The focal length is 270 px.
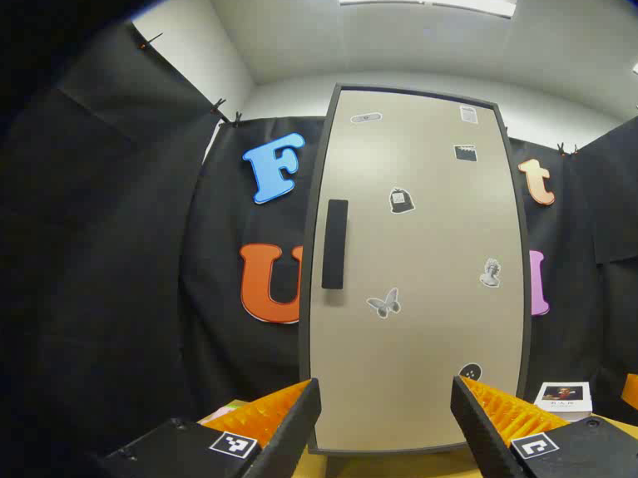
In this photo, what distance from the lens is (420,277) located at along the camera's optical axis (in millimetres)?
352

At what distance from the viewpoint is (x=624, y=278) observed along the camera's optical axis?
1.545ft

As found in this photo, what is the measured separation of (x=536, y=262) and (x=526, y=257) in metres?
0.59

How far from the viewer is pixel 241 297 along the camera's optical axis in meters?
0.79

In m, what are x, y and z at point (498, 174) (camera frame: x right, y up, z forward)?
(0.312, 0.143, 0.388)

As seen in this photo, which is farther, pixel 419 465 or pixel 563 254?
pixel 563 254

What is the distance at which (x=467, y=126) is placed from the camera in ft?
1.41

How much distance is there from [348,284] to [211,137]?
930 mm

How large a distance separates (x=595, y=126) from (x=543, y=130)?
2.045 ft

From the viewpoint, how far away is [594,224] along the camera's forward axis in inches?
26.37

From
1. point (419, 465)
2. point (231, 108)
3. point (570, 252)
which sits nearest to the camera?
point (419, 465)

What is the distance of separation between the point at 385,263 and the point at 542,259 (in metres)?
0.81

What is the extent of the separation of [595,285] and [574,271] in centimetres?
14.1

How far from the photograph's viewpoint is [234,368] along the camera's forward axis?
73.8 centimetres

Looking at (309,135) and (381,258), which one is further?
(309,135)

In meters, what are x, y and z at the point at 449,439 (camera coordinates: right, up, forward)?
(0.172, -0.349, 0.259)

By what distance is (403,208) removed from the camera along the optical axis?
0.39 m

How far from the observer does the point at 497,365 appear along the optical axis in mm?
291

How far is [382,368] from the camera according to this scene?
31.7cm

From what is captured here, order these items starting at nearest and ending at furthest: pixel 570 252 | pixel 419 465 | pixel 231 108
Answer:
pixel 419 465
pixel 570 252
pixel 231 108

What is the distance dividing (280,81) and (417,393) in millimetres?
2050

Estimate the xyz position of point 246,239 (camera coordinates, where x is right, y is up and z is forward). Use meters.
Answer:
(-0.242, 0.004, 0.866)
